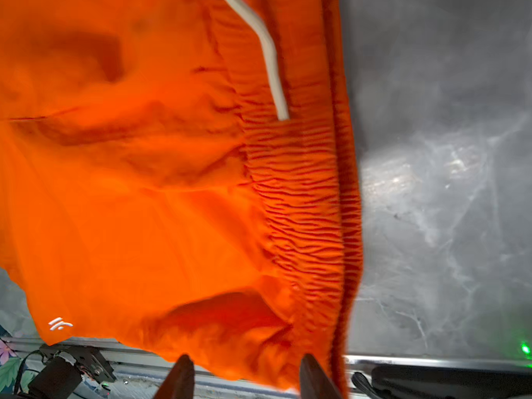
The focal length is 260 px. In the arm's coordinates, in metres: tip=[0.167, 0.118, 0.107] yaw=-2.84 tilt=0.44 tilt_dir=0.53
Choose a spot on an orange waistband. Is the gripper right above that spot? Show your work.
Orange waistband: pixel (305, 219)
Spot straight below the gripper: (289, 250)
Offset right in the image ~ 0.005 m
Offset up in the image ~ 0.019 m
Image right, in the arm's axes = (cos(yaw), sin(yaw)) = (cos(-2.84), sin(-2.84)) = (-0.955, -0.297)
Image up, in the arm's axes = (-sin(yaw), cos(yaw)) = (0.297, -0.955)
Move = offset right * image right + offset up * image up = 0.005 * (-0.955, -0.297) + 0.019 * (0.297, -0.955) = (0.001, -0.020) m
New position = tip + move = (0.167, 0.118) + (0.001, -0.020) = (0.168, 0.098) m
Length of the move = sqrt(0.001**2 + (-0.020)**2) = 0.02002 m
Lined up (within 0.02 m)? 0.02002 >= 0.02, so no
